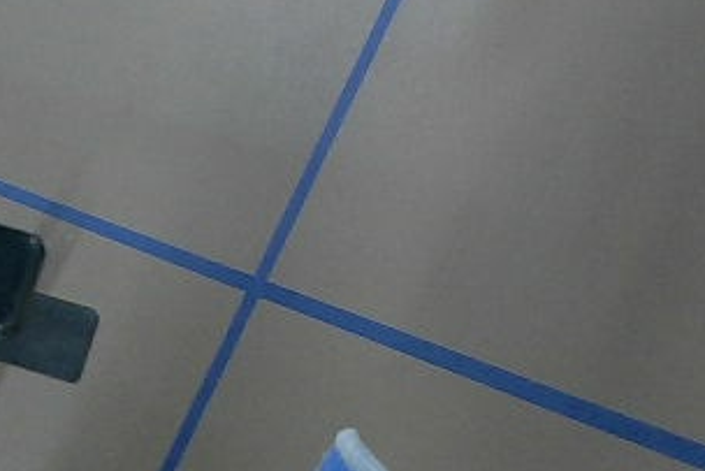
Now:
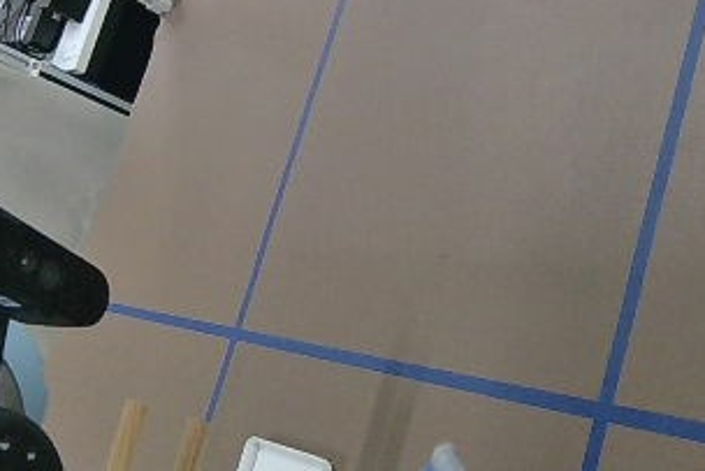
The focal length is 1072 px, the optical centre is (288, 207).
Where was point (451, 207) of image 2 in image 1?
[146, 63]
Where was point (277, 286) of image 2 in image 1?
out of view
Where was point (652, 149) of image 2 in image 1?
[353, 51]
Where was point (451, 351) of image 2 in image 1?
[118, 204]
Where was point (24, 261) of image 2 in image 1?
moved
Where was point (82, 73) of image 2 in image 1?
out of view
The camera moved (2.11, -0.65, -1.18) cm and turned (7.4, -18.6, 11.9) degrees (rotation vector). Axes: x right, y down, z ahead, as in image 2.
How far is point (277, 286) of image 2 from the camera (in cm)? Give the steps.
Same point in image 1: out of view, so can't triangulate
Estimated depth ≈ 89.9 cm
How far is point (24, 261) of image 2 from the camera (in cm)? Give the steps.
Same point in image 1: it moved, so can't triangulate
Estimated depth ≈ 33.5 cm
